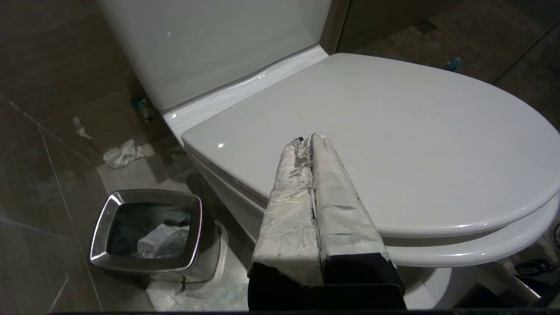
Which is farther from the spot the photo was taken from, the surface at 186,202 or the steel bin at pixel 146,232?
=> the steel bin at pixel 146,232
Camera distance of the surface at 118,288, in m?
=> 0.669 m
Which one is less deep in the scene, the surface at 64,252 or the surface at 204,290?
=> the surface at 64,252
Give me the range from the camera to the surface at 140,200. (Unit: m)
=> 0.654 m
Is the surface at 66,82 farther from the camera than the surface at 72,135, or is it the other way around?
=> the surface at 72,135
